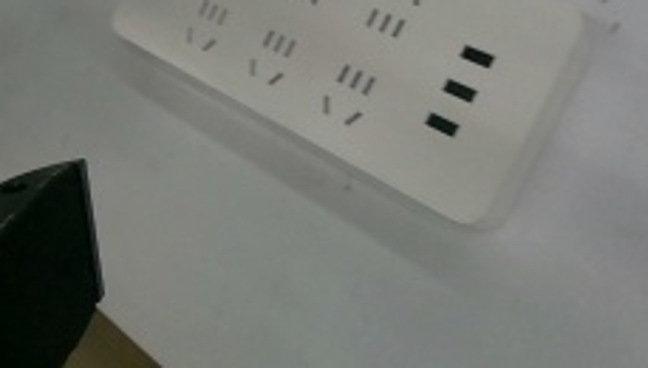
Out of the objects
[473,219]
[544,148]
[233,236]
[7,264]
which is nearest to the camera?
[7,264]

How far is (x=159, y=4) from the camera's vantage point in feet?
0.971

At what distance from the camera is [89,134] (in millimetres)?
345

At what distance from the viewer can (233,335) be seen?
28.6 centimetres

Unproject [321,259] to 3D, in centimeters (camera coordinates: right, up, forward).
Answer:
(-0.1, -3.2, 27.2)

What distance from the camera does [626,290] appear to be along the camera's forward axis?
0.715 ft

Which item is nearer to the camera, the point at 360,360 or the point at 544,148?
the point at 544,148

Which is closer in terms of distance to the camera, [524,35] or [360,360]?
[524,35]

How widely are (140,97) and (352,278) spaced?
0.158m

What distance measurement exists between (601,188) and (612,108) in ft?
0.098

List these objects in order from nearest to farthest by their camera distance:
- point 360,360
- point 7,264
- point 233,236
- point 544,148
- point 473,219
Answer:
1. point 7,264
2. point 473,219
3. point 544,148
4. point 360,360
5. point 233,236

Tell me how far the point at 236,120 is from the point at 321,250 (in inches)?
3.12

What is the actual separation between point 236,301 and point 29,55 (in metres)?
0.217

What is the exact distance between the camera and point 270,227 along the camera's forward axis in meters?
0.285

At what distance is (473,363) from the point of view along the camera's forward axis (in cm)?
23.8

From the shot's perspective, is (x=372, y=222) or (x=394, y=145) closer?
(x=394, y=145)

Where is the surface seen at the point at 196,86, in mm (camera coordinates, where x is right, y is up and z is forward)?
(-66, 51, 316)

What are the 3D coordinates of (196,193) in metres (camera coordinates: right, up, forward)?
(-0.063, -0.005, 0.306)

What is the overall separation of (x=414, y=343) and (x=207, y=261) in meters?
0.107

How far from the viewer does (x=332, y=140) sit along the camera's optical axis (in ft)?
0.803

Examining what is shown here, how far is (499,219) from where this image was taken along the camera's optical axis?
233 mm

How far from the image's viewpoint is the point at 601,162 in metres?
0.226

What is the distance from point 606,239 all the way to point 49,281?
0.196 m
